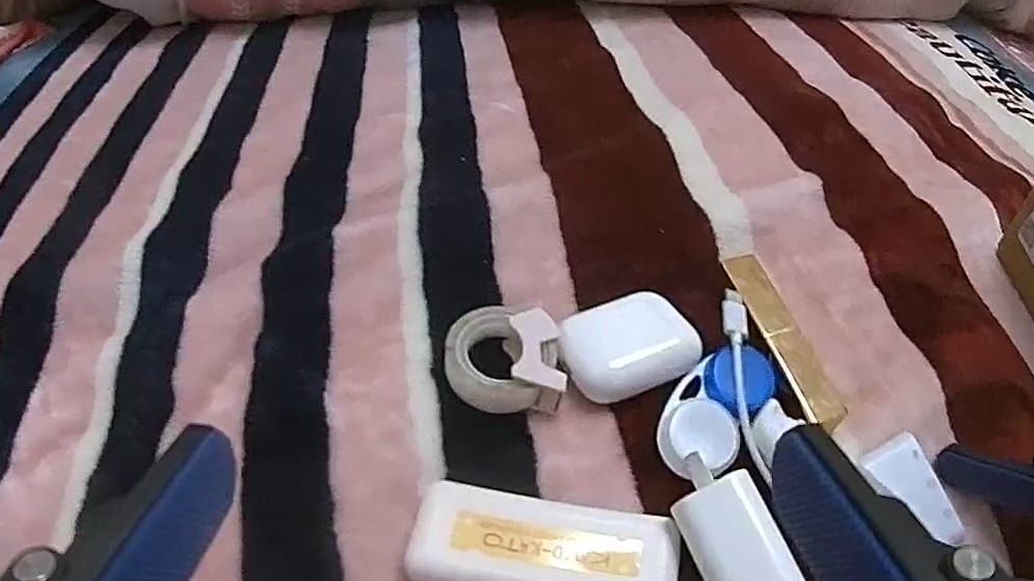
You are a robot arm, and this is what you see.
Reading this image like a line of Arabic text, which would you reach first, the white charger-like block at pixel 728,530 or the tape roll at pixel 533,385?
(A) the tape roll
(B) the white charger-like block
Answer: B
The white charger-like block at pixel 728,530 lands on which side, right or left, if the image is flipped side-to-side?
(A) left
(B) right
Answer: A
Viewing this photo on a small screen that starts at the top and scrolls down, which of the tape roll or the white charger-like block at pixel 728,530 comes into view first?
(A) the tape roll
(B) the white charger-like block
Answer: A
